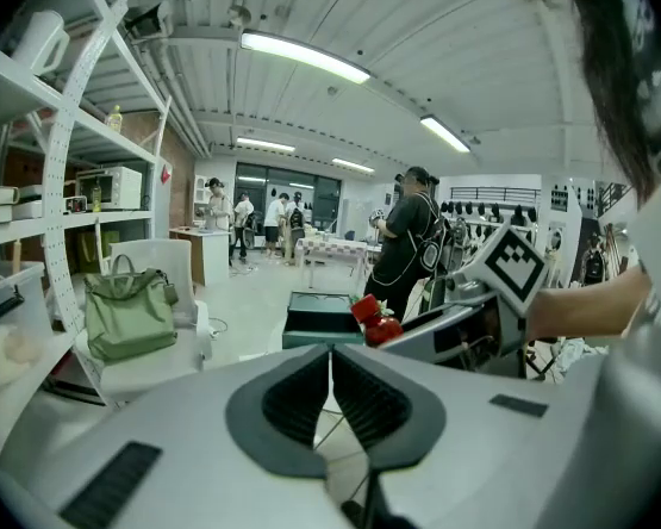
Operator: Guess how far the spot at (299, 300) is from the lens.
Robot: It's 0.65 m away.
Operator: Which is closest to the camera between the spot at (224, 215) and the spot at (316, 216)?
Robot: The nearer one is the spot at (224, 215).
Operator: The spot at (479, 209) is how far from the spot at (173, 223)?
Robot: roughly 5.99 m
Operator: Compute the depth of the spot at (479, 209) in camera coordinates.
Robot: 2.84 m.
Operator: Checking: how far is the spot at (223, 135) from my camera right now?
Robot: Close to 3.11 m.
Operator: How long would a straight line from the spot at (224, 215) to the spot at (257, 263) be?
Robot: They're about 1.25 m apart.
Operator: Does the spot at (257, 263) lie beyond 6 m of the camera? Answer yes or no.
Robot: no
